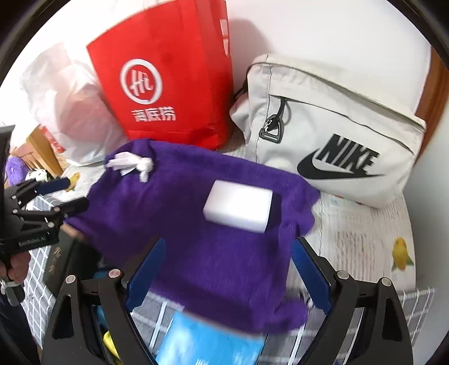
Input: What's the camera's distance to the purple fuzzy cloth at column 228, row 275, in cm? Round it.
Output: About 19 cm
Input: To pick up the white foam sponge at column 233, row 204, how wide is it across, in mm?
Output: About 57 mm
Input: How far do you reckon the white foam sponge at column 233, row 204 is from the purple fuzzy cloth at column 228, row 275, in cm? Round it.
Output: About 9 cm
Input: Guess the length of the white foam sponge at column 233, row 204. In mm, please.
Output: About 80 mm
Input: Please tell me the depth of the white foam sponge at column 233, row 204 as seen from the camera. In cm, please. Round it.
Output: About 21 cm
